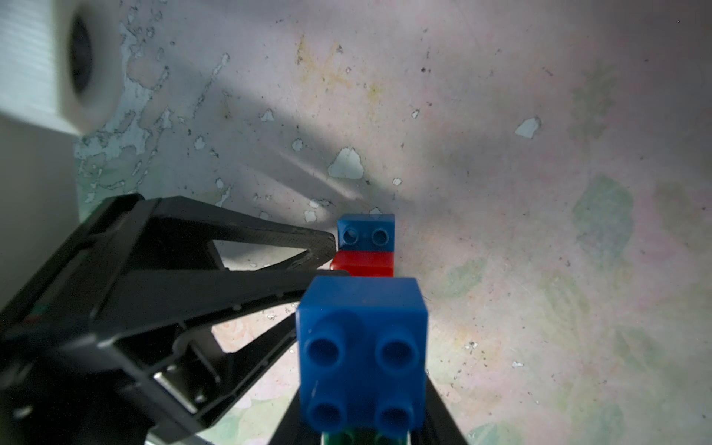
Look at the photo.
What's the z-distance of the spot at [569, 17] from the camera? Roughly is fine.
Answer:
about 5 in
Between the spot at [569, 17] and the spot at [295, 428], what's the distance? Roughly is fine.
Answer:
about 8 in
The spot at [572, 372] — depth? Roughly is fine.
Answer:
about 6 in
